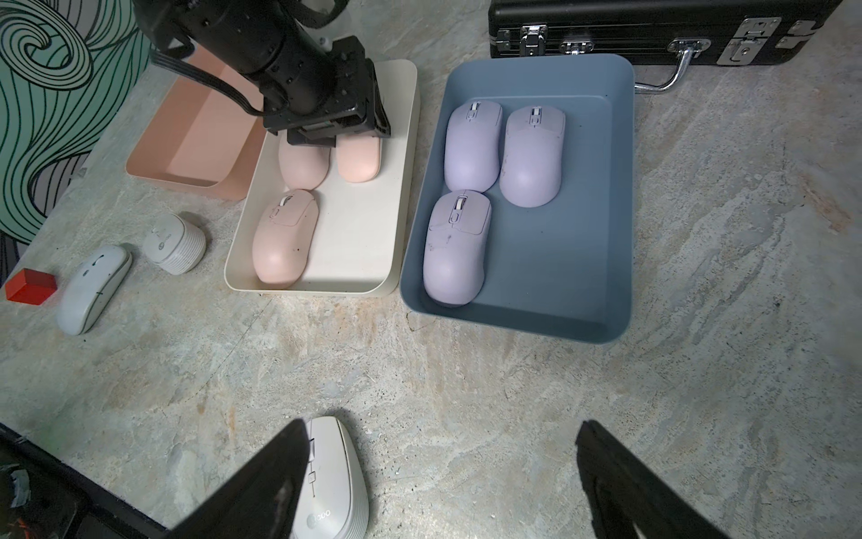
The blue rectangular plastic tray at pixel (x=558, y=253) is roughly 192 mm across.
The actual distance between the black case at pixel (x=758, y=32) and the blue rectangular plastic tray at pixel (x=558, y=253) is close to 258 mm.
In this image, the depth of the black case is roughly 275 mm.
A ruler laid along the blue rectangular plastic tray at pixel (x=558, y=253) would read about 269 mm.
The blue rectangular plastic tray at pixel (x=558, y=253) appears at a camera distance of 291 mm.
